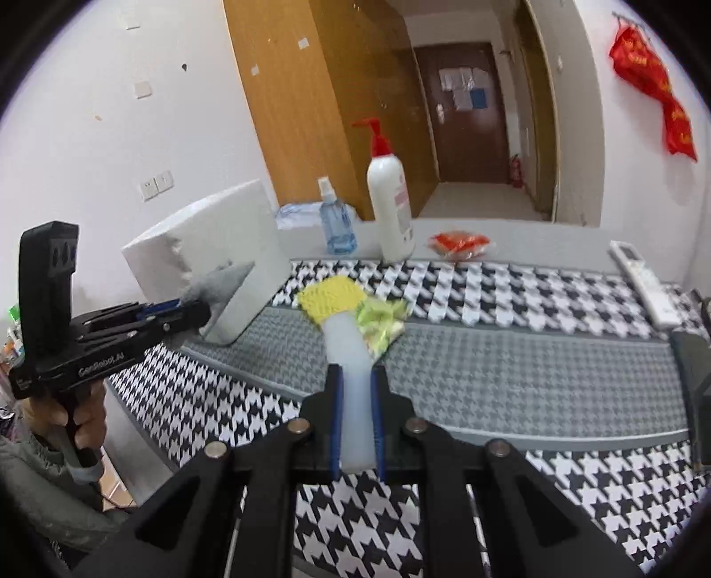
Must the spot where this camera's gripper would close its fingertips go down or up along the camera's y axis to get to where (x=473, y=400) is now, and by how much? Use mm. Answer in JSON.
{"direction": "down", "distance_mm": 39}

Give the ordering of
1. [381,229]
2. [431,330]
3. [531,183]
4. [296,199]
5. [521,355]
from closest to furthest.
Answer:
[521,355]
[431,330]
[381,229]
[296,199]
[531,183]

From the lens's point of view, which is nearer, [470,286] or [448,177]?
[470,286]

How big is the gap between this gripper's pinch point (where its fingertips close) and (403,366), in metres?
0.11

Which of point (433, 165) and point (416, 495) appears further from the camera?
point (433, 165)

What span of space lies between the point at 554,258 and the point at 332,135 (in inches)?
51.94

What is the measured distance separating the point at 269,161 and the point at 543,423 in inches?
70.76

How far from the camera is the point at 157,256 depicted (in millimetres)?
247

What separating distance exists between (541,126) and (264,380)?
9.184 feet

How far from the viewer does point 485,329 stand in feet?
0.79

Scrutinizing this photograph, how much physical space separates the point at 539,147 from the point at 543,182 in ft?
1.18

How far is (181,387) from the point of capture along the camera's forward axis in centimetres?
26.6

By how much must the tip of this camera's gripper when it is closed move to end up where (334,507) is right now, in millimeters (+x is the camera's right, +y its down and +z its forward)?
(-15, 100, 14)

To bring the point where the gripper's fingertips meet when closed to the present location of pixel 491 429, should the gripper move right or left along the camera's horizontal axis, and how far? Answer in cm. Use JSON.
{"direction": "right", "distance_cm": 9.6}

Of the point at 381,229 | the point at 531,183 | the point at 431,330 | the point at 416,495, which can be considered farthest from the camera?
the point at 531,183

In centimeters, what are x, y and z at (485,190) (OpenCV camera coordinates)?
(159.5, -136.5, 287.1)

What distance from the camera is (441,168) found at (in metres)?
3.33

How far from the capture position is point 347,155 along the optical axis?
129.8 cm

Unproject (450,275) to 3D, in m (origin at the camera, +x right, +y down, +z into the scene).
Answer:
(0.118, -0.033, 0.324)

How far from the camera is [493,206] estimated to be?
8.011 ft

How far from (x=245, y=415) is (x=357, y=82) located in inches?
70.90

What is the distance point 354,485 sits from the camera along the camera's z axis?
15.4cm

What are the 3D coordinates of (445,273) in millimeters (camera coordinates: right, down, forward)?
(114, -36, 331)

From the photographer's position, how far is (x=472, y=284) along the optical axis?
30.1cm

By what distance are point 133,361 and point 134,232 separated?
1.16 m

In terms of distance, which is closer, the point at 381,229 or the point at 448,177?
the point at 381,229

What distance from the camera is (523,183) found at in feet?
9.04
